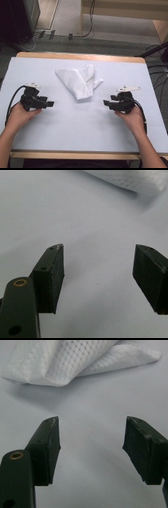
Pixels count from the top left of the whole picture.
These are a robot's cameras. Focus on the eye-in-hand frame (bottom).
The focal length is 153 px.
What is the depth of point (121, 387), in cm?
18.1
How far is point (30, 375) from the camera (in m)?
0.158
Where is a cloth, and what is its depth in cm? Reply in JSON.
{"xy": [72, 361], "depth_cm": 16.5}
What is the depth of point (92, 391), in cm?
18.4
